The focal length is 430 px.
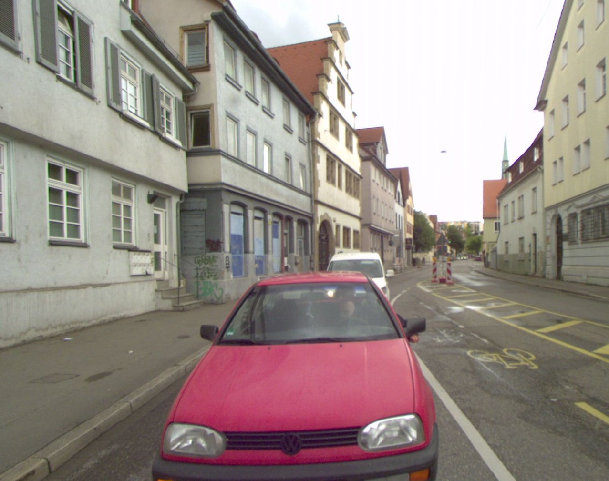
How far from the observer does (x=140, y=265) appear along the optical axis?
11.8 metres

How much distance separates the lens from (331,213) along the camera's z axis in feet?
88.1

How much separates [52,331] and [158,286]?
4.55 metres

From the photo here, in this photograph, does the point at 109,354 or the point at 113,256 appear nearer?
the point at 109,354

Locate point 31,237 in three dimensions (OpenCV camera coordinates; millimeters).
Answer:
(-4746, -29, 8382)

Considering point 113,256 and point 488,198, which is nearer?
point 113,256

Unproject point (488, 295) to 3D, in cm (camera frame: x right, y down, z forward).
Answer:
(784, 233, 1742)

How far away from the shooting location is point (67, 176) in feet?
31.4

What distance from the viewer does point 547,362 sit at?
6219 millimetres

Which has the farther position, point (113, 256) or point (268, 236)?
point (268, 236)

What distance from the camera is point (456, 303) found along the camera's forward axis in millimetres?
14837

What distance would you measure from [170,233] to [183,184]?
1.59 meters

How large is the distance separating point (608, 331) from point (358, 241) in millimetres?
25411

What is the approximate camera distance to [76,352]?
312 inches

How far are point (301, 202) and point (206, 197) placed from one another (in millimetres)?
8262

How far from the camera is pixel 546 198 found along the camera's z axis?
25458 millimetres

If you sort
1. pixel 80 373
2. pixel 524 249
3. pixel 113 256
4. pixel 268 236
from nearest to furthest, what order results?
1. pixel 80 373
2. pixel 113 256
3. pixel 268 236
4. pixel 524 249

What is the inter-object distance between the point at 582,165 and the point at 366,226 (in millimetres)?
18780

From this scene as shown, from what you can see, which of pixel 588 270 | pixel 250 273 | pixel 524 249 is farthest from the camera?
pixel 524 249

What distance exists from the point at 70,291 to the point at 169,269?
179 inches

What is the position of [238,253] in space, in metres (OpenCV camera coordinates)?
(-2.24, 0.50, 16.00)

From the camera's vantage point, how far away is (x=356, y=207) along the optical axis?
107ft

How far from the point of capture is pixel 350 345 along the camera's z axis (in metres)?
4.03
